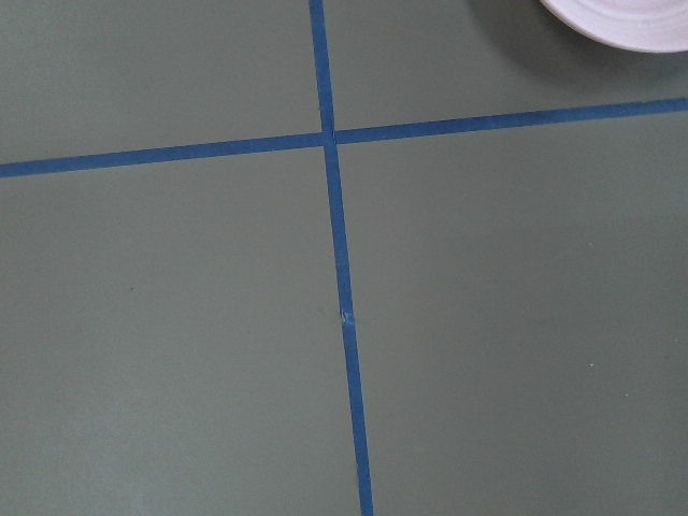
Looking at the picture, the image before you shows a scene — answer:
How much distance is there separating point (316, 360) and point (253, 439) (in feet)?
0.261

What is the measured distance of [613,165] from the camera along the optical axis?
1.219 feet

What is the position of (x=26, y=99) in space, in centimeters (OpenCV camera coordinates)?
(-23.1, -11.7, 36.1)

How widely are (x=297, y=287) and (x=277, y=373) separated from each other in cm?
6.8

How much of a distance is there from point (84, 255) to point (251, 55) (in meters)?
0.192

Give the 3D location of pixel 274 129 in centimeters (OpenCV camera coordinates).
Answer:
(-5.1, -9.6, 36.6)

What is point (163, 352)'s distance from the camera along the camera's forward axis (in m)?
0.381

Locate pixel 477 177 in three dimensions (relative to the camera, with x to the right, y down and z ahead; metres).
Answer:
(0.099, -0.062, 0.371)

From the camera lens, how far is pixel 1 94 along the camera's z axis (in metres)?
0.360

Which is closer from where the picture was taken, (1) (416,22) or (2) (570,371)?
(1) (416,22)

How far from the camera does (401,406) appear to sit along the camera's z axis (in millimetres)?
388

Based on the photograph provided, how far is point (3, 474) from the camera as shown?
389 millimetres

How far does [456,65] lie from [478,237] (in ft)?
0.415

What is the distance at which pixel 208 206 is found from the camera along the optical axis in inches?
14.59

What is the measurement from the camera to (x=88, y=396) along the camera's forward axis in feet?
1.258

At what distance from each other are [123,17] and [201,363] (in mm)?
259

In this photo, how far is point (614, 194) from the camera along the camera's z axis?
0.374 m

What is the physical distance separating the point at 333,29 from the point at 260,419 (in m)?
0.296

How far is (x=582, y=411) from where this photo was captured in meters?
0.391

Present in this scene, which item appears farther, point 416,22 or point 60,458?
point 60,458
